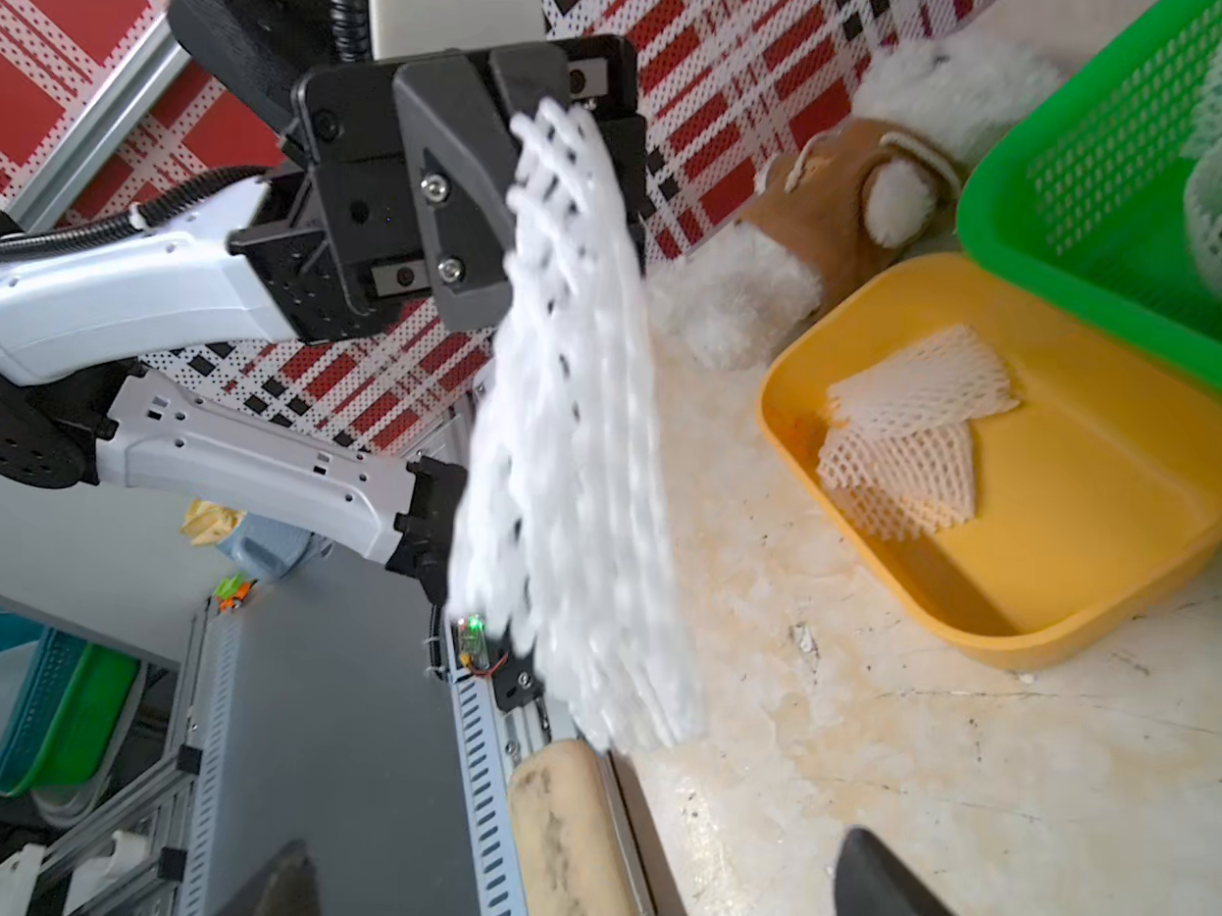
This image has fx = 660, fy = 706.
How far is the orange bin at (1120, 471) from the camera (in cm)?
38.0
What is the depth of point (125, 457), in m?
0.412
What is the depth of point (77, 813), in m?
1.158
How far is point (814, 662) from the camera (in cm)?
41.9
